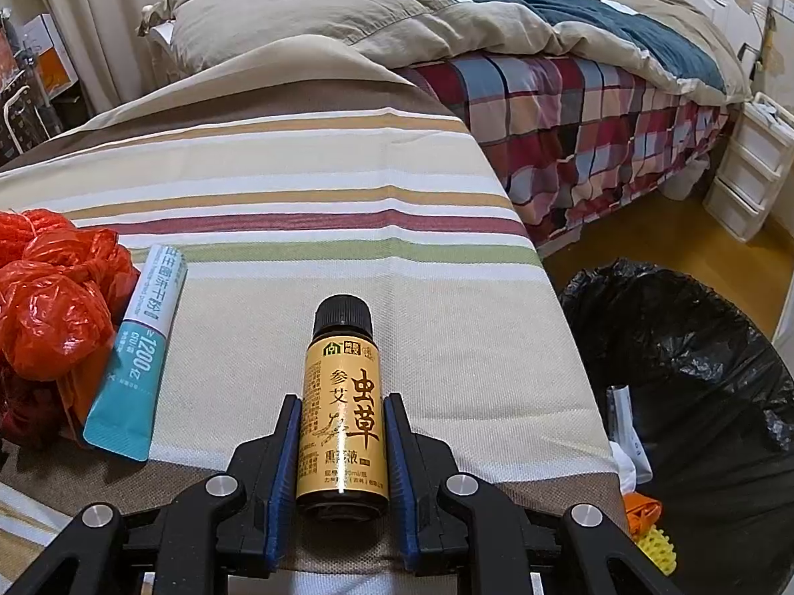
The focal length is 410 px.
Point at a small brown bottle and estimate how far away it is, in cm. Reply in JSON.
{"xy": [341, 358], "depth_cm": 11.6}
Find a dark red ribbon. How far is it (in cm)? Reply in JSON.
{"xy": [23, 404], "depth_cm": 10.2}
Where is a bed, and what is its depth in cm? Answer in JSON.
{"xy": [477, 31], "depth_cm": 37.5}
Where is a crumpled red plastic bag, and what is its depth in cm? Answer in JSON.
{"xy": [37, 304], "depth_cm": 10.1}
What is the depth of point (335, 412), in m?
0.10
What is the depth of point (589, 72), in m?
0.49
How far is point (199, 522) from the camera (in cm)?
6.5
